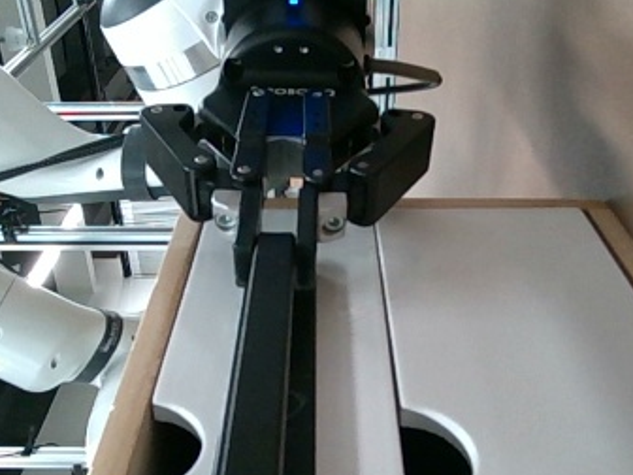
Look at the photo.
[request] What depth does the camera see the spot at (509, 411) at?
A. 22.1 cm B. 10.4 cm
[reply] A.
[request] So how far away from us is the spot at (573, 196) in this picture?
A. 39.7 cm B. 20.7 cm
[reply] A.
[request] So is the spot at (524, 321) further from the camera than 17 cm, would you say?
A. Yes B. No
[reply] A.
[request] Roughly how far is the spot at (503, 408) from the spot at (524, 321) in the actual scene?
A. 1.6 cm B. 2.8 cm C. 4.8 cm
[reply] C.
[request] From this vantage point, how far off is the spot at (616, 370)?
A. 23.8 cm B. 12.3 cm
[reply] A.
